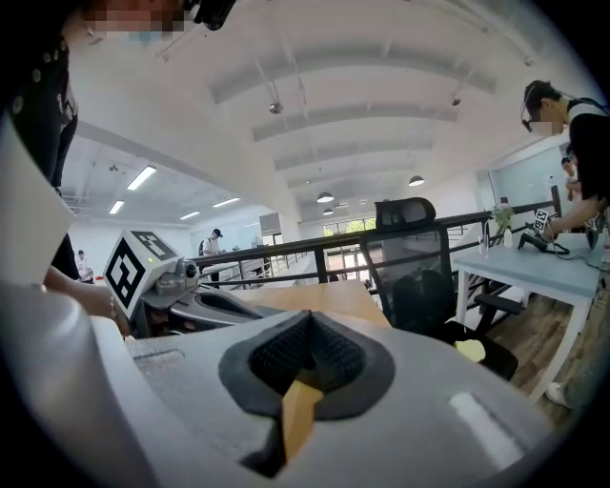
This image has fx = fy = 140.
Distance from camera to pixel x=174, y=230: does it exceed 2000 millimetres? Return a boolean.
True

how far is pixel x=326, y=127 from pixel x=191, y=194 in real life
466.6 centimetres.

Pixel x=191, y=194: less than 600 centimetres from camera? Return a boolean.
True

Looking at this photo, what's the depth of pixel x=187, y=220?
517.3 centimetres.

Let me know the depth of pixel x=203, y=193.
408.2 centimetres.

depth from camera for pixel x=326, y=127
298.4 centimetres.

